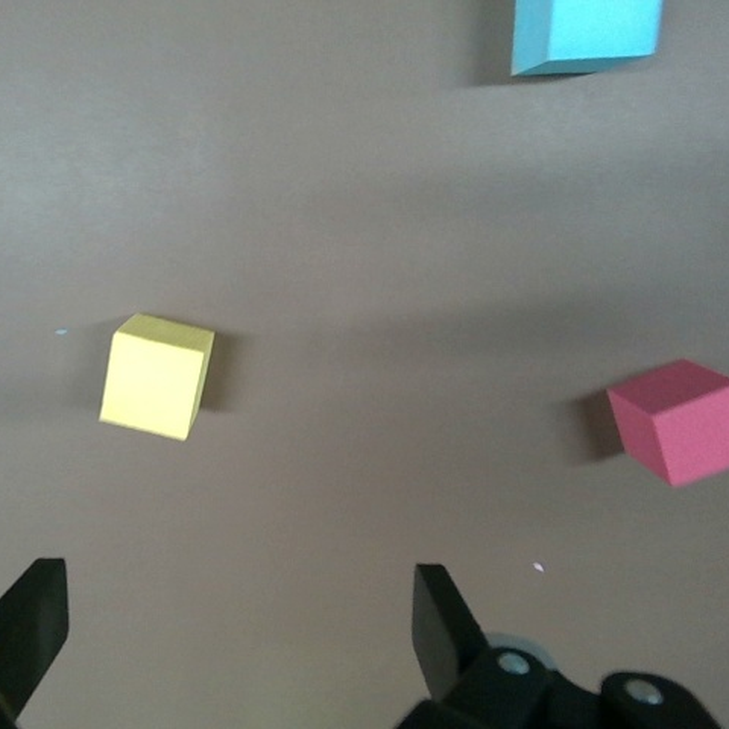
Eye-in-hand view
**Question:** Would sliding the light blue cube at pixel [562, 37] a little leftward in the image bring it nearer to the pink cube at pixel [684, 416]?
**Answer:** no

**Question:** Scanning the image column by column from left to right, which do you reach first, the yellow block at pixel [160, 357] or the light blue cube at pixel [562, 37]?
**Answer:** the yellow block

**Question:** Should a gripper that must stay clear of the pink cube at pixel [684, 416] avoid moving left from the yellow block at pixel [160, 357], as seen by the camera?
**Answer:** no

